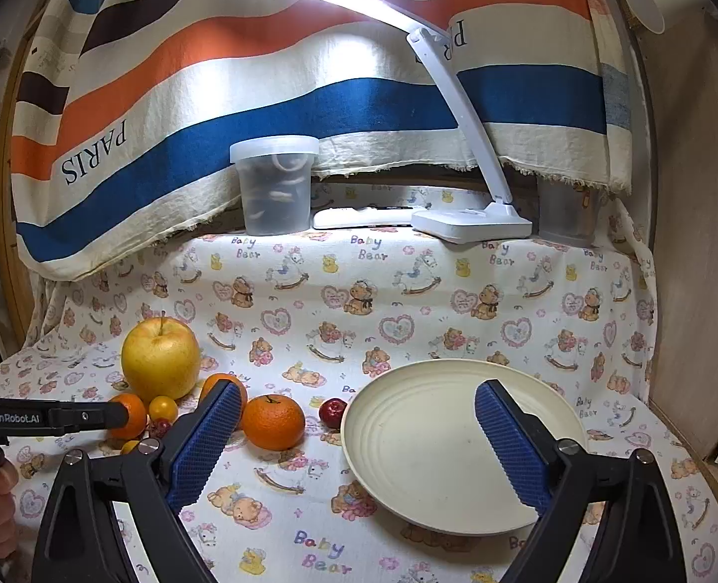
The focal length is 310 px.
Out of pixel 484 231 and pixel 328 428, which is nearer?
pixel 328 428

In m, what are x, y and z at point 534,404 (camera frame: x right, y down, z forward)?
(0.162, 0.104, 0.235)

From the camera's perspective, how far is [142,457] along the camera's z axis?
5.5 centimetres

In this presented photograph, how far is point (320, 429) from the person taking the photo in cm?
24.0

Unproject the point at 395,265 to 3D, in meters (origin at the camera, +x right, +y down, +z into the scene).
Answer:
(0.036, -0.025, 0.298)

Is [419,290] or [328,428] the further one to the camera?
[419,290]

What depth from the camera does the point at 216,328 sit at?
1.134 feet

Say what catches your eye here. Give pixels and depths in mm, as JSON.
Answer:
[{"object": "lidded plastic tub", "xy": [274, 184], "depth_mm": 302}, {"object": "lit white desk lamp", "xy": [469, 218], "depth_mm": 293}, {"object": "striped cloth", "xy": [259, 83], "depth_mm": 315}]

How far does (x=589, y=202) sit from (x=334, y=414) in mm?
346

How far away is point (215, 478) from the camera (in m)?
0.18

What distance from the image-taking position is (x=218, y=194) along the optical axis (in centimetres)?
32.1

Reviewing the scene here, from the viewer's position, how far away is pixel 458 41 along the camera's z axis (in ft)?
0.79

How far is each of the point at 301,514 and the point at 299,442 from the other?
0.231 ft

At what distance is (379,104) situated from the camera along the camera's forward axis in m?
0.29

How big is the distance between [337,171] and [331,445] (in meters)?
0.28

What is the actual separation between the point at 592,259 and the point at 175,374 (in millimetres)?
452

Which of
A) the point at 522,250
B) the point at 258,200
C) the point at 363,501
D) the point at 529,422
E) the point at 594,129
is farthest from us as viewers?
the point at 258,200

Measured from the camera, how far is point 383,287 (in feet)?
1.00
